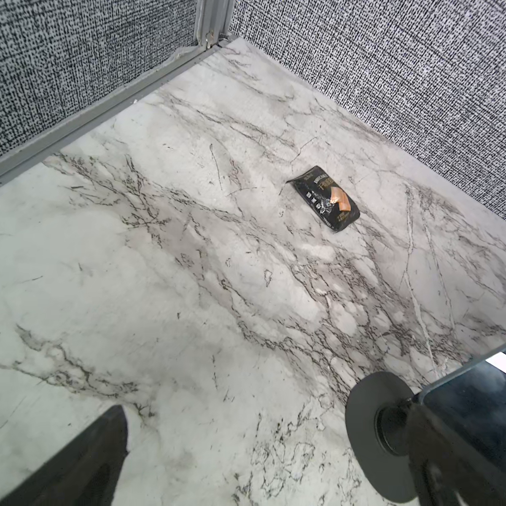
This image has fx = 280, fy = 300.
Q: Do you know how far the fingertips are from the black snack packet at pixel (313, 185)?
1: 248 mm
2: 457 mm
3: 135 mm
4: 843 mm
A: 1
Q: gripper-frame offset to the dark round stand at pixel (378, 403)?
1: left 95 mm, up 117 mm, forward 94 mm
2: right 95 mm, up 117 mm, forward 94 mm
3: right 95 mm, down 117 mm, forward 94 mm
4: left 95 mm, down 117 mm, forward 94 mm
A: 3
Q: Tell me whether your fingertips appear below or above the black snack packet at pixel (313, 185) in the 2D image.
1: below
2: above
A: 1
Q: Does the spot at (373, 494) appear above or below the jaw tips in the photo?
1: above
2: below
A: 2
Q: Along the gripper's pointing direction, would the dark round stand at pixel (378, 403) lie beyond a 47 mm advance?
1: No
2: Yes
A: 2
